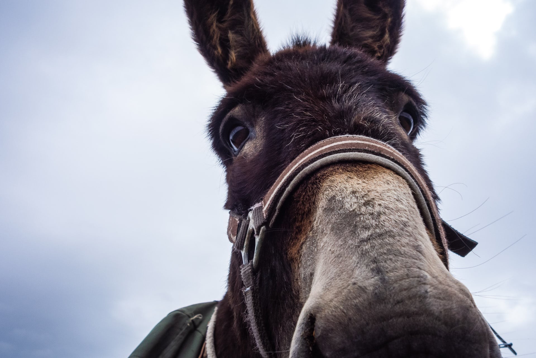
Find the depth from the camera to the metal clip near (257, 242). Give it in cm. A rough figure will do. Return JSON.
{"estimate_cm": 40}

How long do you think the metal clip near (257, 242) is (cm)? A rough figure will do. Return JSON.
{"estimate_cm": 6}

